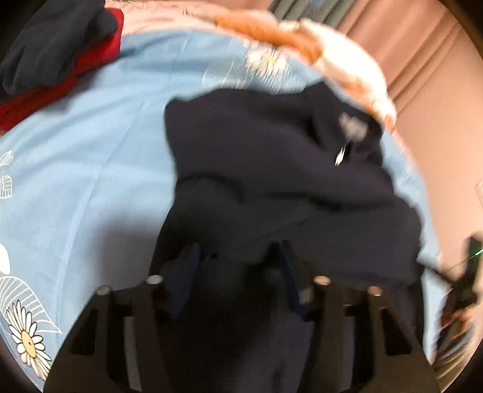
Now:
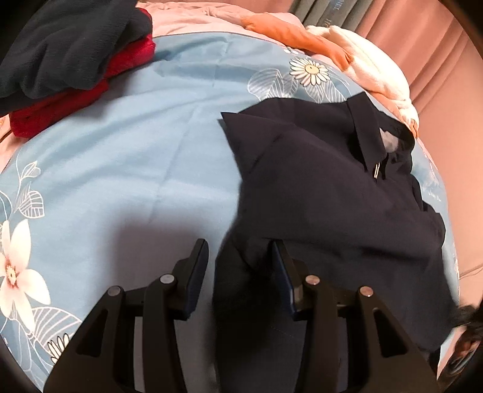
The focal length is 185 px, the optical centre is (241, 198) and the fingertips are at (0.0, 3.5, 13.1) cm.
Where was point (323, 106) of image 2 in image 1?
[279, 96]
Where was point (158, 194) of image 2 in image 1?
[100, 174]
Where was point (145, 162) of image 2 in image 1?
[94, 148]
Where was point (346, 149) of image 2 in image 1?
[302, 138]
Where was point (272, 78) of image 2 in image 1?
[226, 71]
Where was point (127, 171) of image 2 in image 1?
[78, 155]
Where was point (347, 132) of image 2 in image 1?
[304, 121]
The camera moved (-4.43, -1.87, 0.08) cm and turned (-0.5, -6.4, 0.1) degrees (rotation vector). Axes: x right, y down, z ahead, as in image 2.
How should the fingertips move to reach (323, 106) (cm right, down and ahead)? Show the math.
In image 1: (279, 96)
Lens distortion: too large to triangulate
Estimated depth ≈ 23.6 cm
Right of the camera ≈ 12.4 cm
Down from the camera ≈ -14.0 cm
From the fingertips = (right, down, depth) - fingertips = (12.4, -14.0, 23.6) - (0.0, 3.5, 13.1) = (12.4, -17.5, 10.5) cm
Is that point where the fingertips would close? no
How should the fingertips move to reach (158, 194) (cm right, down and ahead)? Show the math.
In image 1: (100, 174)
Lens distortion: too large to triangulate
Estimated depth ≈ 14.7 cm
Right of the camera ≈ -7.1 cm
Down from the camera ≈ -0.4 cm
From the fingertips = (right, down, depth) - fingertips = (-7.1, -0.4, 14.7) - (0.0, 3.5, 13.1) = (-7.1, -3.9, 1.6) cm
Is that point where the fingertips would close? no
